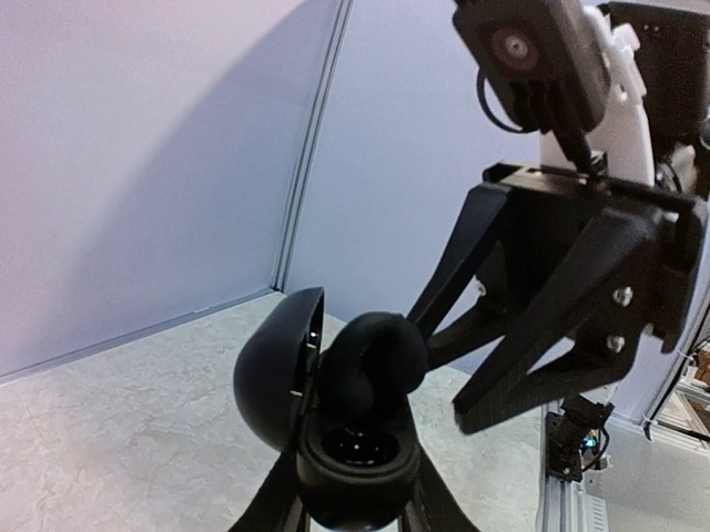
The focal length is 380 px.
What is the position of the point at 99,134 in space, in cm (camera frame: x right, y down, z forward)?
(-37.4, -18.7, 45.2)

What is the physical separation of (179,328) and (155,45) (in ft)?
1.677

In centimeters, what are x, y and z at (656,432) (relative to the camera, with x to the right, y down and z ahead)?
(72.1, 40.7, 62.9)

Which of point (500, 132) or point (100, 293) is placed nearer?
point (100, 293)

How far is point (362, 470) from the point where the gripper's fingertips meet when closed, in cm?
3.7

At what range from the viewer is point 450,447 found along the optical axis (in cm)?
53.5

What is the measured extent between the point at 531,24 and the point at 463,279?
3.33 inches

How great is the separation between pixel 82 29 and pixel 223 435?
0.594 m

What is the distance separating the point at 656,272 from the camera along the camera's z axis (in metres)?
0.098

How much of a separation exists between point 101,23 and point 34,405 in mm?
536

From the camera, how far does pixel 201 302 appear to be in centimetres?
78.8

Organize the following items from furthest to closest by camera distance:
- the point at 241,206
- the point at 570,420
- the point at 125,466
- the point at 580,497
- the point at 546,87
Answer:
the point at 241,206 → the point at 570,420 → the point at 580,497 → the point at 125,466 → the point at 546,87

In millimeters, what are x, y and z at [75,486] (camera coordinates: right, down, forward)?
(-306, 250, 290)

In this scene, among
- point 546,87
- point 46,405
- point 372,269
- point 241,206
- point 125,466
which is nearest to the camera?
point 546,87

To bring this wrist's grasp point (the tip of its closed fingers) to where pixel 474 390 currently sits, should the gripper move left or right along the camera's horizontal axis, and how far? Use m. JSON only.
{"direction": "right", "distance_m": 0.033}

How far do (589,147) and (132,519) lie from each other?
18.72 inches

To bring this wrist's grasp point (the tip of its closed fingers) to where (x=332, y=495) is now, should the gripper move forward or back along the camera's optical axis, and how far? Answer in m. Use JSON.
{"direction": "back", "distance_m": 0.035}

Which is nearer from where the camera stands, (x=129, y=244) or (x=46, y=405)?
(x=46, y=405)

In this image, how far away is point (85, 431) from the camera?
0.368m

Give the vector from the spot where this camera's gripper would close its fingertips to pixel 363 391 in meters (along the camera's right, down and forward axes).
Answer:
(0.002, -0.026, -0.018)

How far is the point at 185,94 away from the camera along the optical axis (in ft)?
1.868

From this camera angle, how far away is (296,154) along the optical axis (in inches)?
36.74

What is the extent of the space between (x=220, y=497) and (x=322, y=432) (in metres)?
0.402

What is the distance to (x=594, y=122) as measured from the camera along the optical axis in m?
0.090

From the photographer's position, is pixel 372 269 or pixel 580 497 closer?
pixel 580 497

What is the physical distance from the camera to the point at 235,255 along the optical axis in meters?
0.851

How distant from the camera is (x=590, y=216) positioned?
10.9 centimetres
